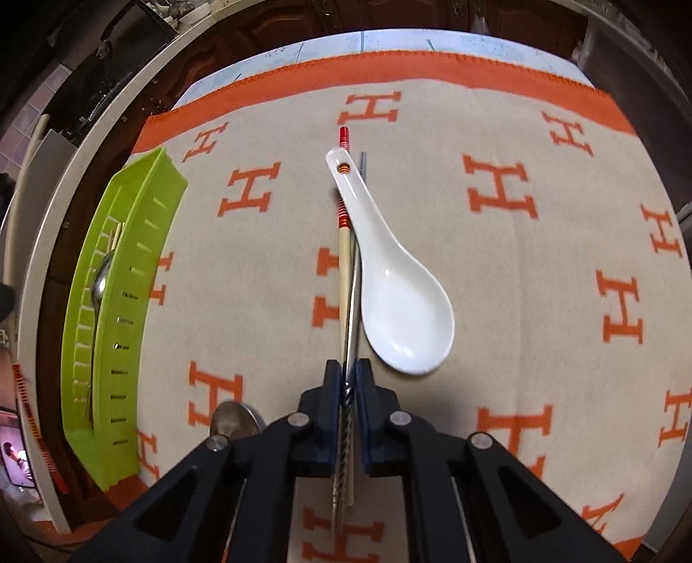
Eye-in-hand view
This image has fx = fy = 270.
distance camera to the metal chopstick @ x=354, y=303 (millimetres)	133
the white ceramic spoon @ x=398, y=303 depth (millimetres)	124
depth to the spot at x=166, y=276 (millimetres)	177
camera depth of the spot at x=234, y=392 (millimetres)	140
depth reading for the spot at x=203, y=327 (millimetres)	156
depth to the spot at x=391, y=522 (millimetres)	102
